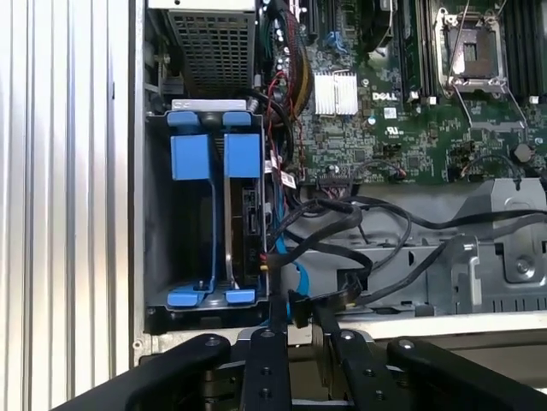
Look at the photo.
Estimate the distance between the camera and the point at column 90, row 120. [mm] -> 345 millimetres.
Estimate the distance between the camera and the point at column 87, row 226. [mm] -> 334 millimetres.
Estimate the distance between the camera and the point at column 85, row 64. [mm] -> 350 millimetres.
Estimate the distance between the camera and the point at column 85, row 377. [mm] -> 320 millimetres.
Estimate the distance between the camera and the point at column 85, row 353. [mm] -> 322 millimetres.
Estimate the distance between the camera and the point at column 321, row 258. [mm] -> 259 millimetres.
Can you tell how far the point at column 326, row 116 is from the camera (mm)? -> 348 millimetres.
